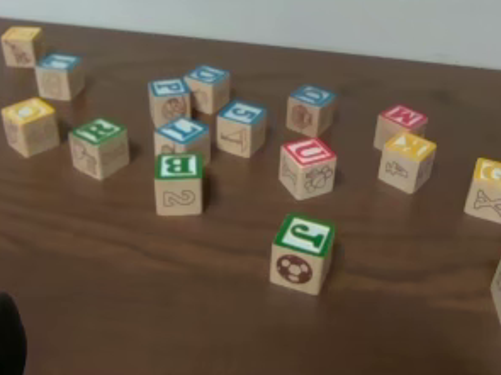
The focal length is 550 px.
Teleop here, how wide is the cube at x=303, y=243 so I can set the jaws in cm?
3.3cm.
